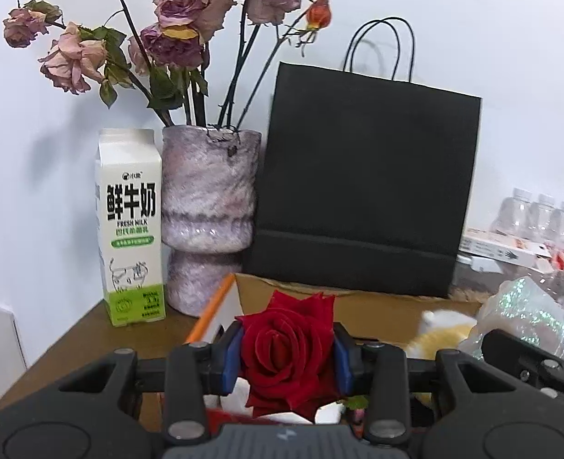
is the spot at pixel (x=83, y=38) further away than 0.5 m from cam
no
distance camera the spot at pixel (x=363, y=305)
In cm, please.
The spot at pixel (x=363, y=305) sits about 39.8 cm away.
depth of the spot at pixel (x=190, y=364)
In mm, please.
Roughly 86 mm from the viewpoint.
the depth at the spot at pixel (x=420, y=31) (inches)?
The camera is 17.1 in from the spot at pixel (x=420, y=31).
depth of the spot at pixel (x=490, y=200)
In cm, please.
Roughly 48.8 cm.
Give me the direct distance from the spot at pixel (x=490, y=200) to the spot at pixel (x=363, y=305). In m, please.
Looks like 0.296 m.
